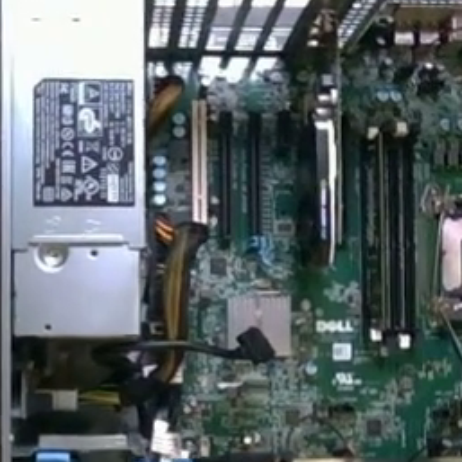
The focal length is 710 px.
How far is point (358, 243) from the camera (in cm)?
50.3
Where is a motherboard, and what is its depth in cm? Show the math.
Pixel: (405, 238)
Edge pixels: (366, 48), (385, 458)
Span in the image = √((385 − 366)² + (458 − 48)²) = 410 px
True span ≈ 29.4 cm
Depth = focal length × true span / span in the image = 710 × 29.4 / 410 = 50.9 cm
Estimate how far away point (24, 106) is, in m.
0.352
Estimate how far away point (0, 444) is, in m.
0.346
